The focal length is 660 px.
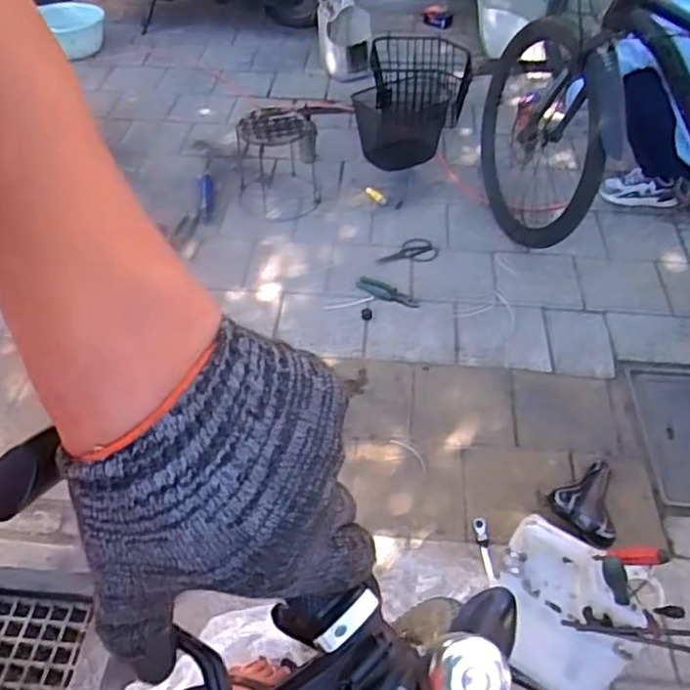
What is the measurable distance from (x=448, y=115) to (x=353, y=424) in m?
1.421

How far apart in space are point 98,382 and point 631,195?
2.217 meters

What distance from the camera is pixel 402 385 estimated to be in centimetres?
164.1

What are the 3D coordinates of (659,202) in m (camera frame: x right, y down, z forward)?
(0.990, -0.448, 2.090)

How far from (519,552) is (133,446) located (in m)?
0.942

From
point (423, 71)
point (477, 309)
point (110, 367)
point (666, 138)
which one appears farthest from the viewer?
point (423, 71)

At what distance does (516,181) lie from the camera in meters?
2.134

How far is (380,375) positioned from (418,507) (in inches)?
14.23

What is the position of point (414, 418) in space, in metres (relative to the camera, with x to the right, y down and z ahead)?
(0.166, 0.175, 1.574)

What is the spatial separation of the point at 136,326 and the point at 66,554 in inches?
49.33

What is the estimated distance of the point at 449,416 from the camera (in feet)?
5.176

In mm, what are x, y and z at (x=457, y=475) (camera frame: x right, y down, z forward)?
(253, 292, 1488)

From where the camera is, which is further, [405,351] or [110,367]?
[405,351]

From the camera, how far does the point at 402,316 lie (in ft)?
5.933

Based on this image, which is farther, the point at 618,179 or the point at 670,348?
the point at 618,179

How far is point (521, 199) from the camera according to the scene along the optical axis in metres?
2.094

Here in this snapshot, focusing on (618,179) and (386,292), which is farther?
(618,179)

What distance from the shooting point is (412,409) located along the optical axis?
1590 mm

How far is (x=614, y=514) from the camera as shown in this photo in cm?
141.1

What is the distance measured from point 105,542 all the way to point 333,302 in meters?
1.614

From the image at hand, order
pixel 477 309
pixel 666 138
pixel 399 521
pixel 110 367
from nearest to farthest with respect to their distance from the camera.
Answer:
pixel 110 367 → pixel 399 521 → pixel 477 309 → pixel 666 138

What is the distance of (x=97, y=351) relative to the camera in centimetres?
21.7

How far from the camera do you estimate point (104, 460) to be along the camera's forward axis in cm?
22.4
